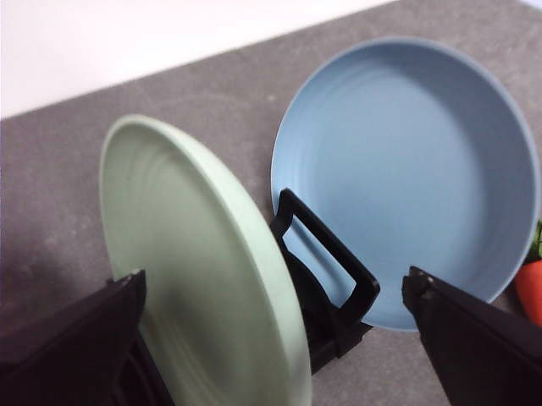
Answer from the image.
Question: gripper to the green plate @ column 223, row 330: go left or go right? Answer in a sentence.
Answer: Compared with the jaws, the green plate @ column 223, row 330 is off to the left.

Question: gripper to the blue plate @ column 405, row 145: go left or go right? Answer in a sentence.
Answer: Compared with the jaws, the blue plate @ column 405, row 145 is off to the right.

Question: Robot self-check: advance 4in in gripper direction; still short of the green plate @ column 223, row 330? Yes or no?
Answer: No

Question: how far ahead of the gripper tips is the blue plate @ column 405, row 145 along its axis
Answer in a sentence.
Answer: The fingertips would come level with the blue plate @ column 405, row 145 after a forward move of 6.3in.

